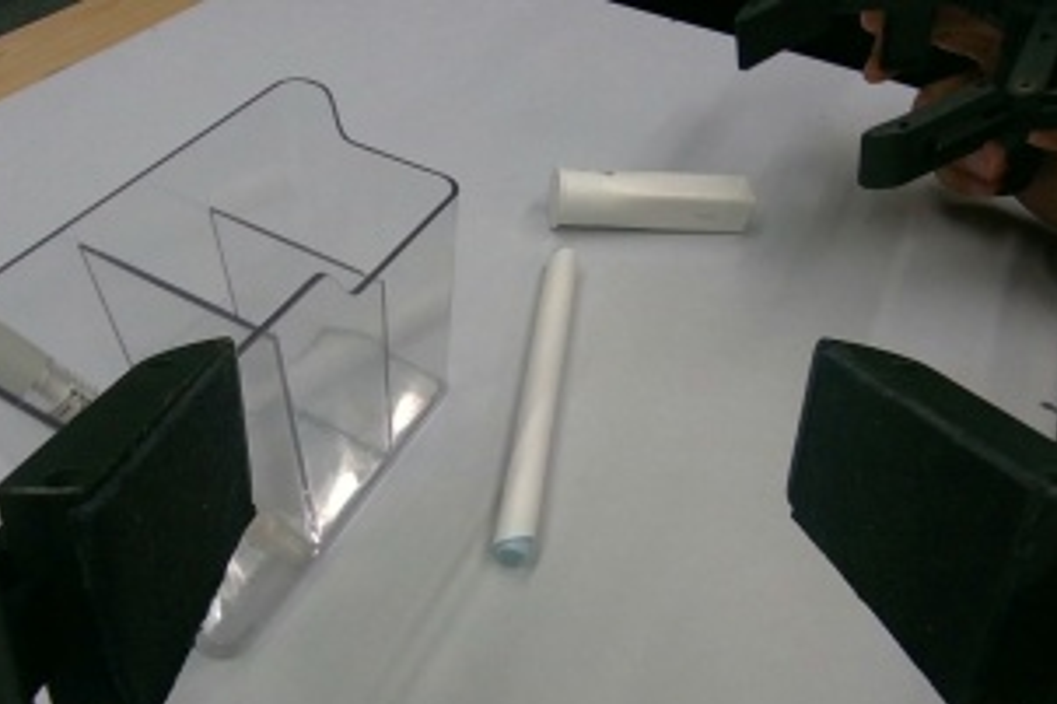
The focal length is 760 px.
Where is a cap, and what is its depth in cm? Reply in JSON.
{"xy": [649, 201], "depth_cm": 33.3}
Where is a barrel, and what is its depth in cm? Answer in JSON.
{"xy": [533, 404], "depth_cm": 26.8}
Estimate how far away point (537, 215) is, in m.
0.354
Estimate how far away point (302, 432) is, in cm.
19.6
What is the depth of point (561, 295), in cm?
30.3
